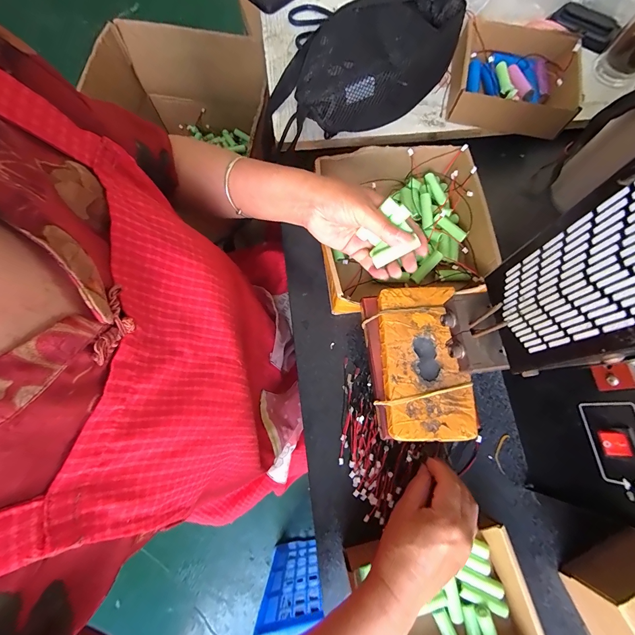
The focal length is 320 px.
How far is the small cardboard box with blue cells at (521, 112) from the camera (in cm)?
46.9
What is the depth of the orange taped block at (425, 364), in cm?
32.7
